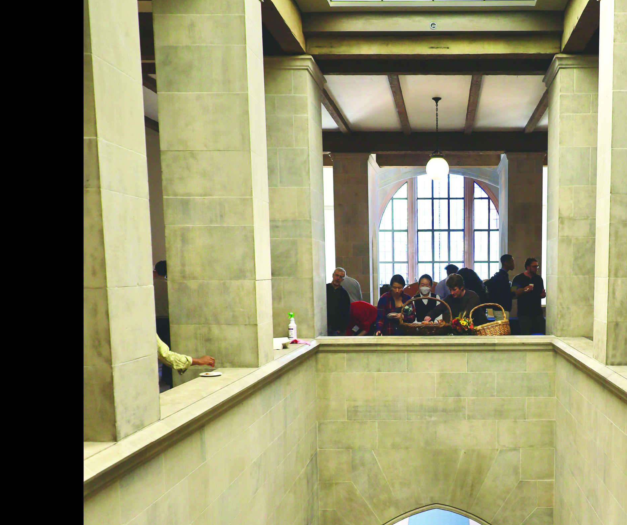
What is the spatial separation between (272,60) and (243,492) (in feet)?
16.5

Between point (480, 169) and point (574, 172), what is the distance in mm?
11244

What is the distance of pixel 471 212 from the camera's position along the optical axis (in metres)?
23.3

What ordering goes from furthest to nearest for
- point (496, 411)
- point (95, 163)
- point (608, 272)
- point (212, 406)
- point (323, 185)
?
1. point (323, 185)
2. point (496, 411)
3. point (608, 272)
4. point (212, 406)
5. point (95, 163)

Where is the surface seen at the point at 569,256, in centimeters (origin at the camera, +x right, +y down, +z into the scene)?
(281, -9, 785)

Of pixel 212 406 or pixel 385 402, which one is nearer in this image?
pixel 212 406

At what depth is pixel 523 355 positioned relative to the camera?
7.62 m

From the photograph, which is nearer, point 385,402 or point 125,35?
point 125,35

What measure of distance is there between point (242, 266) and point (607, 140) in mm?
3013

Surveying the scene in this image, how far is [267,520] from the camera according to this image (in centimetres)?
570

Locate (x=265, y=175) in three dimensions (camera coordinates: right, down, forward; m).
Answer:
(-0.36, -0.67, 6.13)

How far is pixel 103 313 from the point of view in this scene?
130 inches

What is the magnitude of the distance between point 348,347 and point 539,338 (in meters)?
2.07

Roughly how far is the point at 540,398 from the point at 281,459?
9.85ft

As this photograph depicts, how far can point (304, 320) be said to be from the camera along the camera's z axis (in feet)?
26.9

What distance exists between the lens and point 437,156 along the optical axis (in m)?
11.6

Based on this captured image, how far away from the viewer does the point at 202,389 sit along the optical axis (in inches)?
185

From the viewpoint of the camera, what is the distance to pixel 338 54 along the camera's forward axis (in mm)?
8436

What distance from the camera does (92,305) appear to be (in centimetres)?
331

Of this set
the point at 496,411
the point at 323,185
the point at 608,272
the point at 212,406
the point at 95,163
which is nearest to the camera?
the point at 95,163

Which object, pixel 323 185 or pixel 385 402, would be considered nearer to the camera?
pixel 385 402

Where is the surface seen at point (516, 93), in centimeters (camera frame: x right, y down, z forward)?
(292, -244, 1070)

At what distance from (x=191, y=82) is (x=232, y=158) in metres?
0.63
